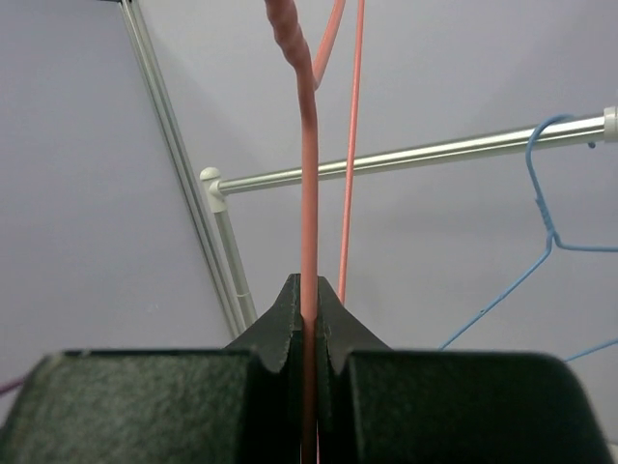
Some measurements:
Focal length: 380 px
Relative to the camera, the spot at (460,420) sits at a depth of 0.030 meters.
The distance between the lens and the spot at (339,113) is 0.653 meters.
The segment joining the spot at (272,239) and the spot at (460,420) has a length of 0.812 meters.
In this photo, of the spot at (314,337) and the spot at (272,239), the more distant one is the spot at (272,239).
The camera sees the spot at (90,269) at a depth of 0.749 meters.
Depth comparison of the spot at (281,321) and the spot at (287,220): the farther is the spot at (287,220).
